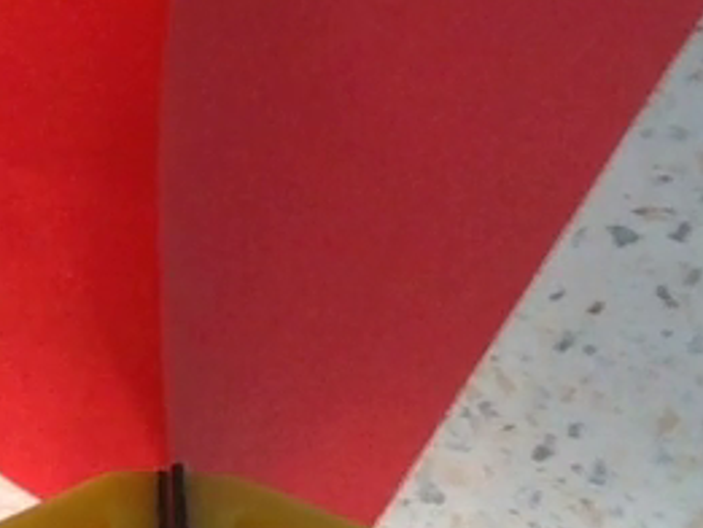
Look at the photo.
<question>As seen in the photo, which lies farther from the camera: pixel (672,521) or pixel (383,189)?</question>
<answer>pixel (672,521)</answer>
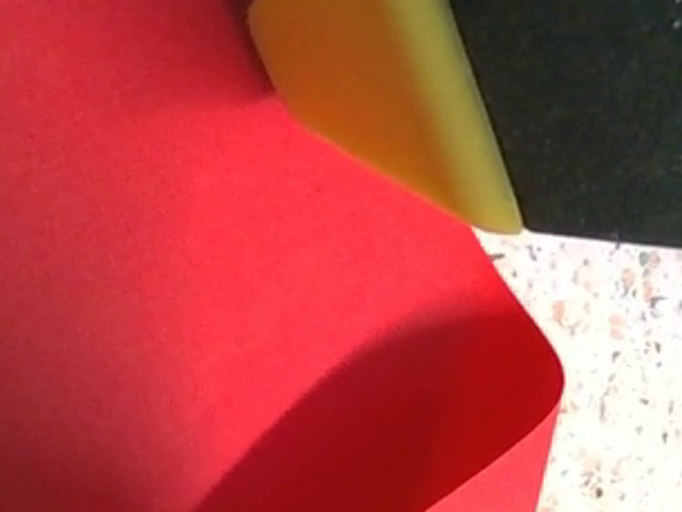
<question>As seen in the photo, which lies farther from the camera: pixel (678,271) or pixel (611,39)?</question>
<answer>pixel (678,271)</answer>
